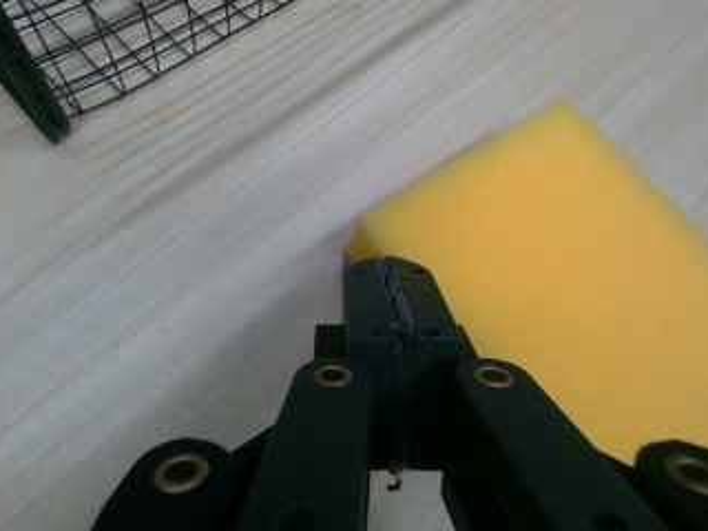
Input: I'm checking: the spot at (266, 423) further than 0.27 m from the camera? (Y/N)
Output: N
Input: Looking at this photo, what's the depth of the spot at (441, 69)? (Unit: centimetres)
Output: 16.8 cm from the camera.
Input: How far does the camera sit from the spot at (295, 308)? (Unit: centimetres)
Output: Around 13.0 cm.
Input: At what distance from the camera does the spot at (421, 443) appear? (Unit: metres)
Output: 0.079 m, roughly.
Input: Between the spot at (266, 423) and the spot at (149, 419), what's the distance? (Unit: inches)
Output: They're about 1.1 in apart.
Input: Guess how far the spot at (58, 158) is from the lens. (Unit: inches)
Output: Its depth is about 5.4 in.
